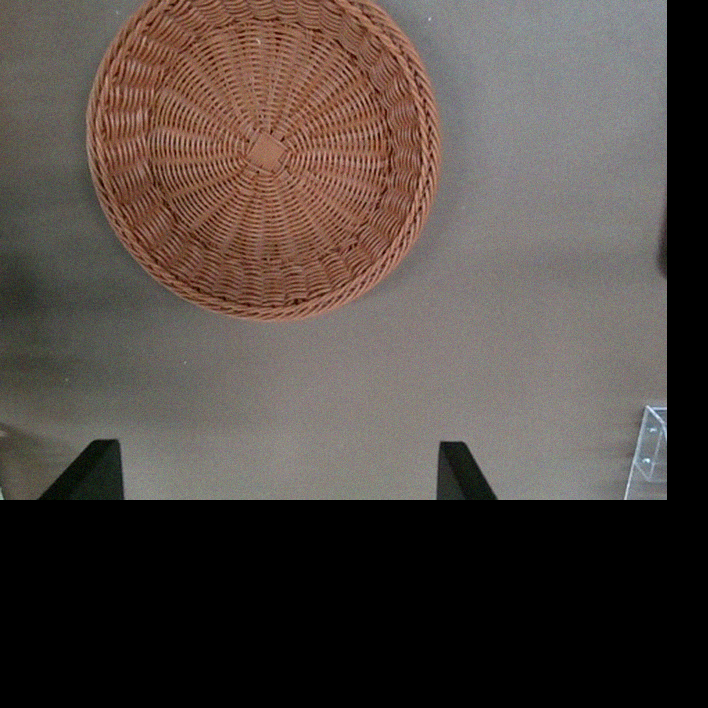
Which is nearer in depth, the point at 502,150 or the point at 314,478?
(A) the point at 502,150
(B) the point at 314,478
(A)

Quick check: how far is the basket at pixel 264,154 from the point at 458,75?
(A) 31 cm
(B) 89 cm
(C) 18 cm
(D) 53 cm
(C)

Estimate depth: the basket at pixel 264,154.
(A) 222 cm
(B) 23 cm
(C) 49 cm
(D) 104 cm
(C)

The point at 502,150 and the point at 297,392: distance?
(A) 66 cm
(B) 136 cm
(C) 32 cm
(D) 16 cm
(C)

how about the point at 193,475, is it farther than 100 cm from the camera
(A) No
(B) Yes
(A)

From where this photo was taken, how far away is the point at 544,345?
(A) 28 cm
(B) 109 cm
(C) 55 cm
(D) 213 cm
(C)

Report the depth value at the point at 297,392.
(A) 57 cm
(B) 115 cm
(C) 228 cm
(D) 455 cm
(A)

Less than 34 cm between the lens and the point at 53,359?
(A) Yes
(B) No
(B)

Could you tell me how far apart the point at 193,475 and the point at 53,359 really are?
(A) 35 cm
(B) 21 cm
(B)

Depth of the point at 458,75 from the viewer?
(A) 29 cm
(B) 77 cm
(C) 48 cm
(C)

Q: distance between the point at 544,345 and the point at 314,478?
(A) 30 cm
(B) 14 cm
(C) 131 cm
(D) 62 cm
(A)

